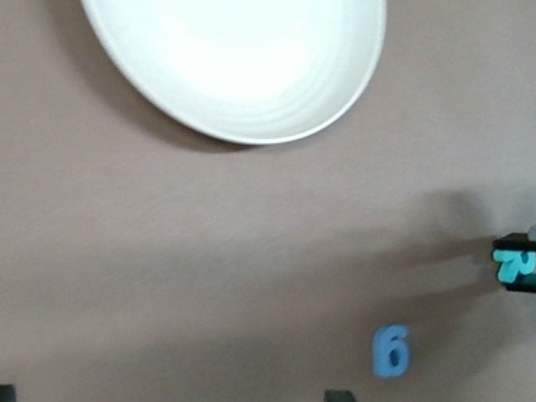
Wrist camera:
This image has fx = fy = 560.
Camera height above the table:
11.4 in.
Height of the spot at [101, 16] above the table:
0.8 in.
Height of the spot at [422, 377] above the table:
0.0 in.
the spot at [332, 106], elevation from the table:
0.9 in.
